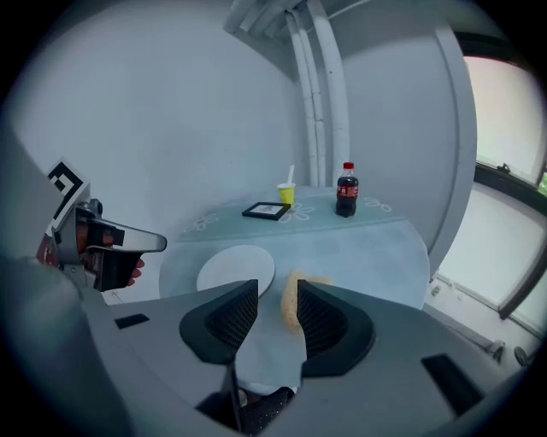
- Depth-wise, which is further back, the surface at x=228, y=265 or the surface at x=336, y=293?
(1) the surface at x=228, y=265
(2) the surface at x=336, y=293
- 1
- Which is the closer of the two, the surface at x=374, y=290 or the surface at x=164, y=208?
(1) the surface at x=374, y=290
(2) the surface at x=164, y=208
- 1
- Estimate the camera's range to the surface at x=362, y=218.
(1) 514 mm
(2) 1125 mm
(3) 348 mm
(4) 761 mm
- 3
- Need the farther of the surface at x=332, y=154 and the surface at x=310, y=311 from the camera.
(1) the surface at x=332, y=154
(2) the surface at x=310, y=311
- 1
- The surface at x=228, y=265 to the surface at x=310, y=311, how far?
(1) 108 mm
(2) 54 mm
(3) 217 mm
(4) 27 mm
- 3
